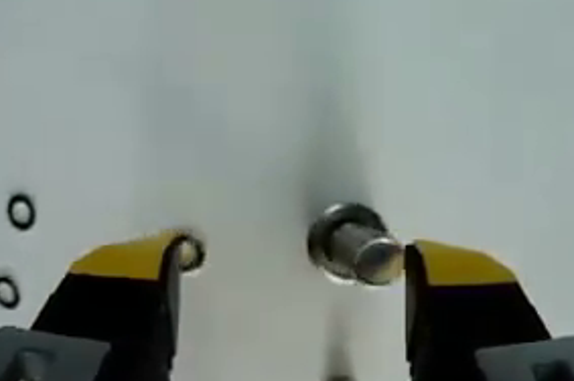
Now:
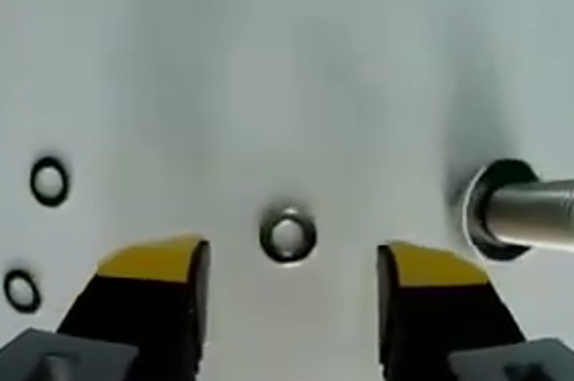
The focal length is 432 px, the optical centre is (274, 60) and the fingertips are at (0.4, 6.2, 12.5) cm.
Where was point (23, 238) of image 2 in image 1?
[4, 253]
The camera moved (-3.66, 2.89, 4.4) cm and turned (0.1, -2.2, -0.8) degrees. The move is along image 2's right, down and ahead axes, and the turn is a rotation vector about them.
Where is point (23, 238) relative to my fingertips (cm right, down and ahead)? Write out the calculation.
Match in image 1: (4, 253)
Lens distortion: too large to triangulate
Depth by eye ~ 13.3 cm
Right of the camera ~ -9.5 cm
Down from the camera ~ 6.7 cm
Offset = (right, down, depth) - fingertips = (-9.5, 6.7, 13.3) - (0.4, 6.2, 12.5) = (-9.9, 0.5, 0.8) cm
If I closed now, would that point be between the fingertips? no
